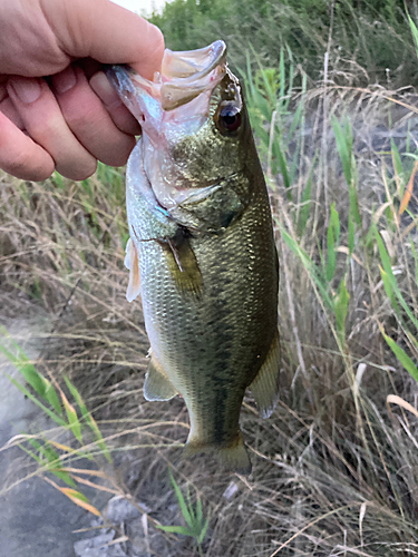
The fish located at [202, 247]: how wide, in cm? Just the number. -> 7.1
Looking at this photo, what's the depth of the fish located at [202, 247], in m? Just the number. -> 0.272
